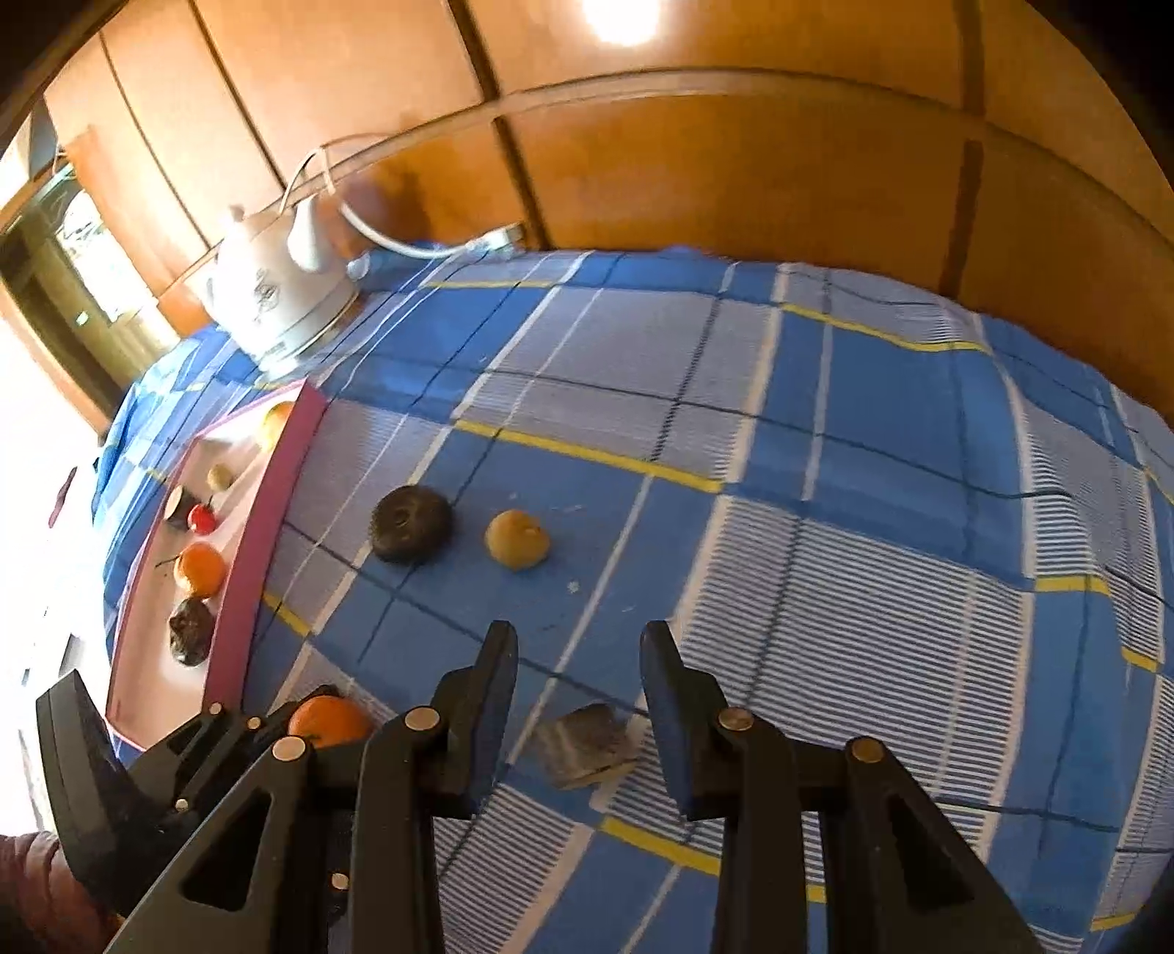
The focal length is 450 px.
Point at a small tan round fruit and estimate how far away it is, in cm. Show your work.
Pixel: (515, 541)
Endpoints: (496, 517), (536, 564)
Size in pixels = √((536 - 496)² + (564 - 517)²) = 62 px
Real size ≈ 2.8 cm
Distance = focal length × real size / size in pixels = 450 × 2.8 / 62 = 20.3 cm
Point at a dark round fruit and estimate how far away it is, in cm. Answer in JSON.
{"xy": [413, 518], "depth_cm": 21.7}
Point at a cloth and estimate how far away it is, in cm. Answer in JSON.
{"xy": [902, 521], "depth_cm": 17.5}
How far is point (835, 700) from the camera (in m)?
0.147
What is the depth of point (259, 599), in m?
0.233
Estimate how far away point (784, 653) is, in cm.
16.3
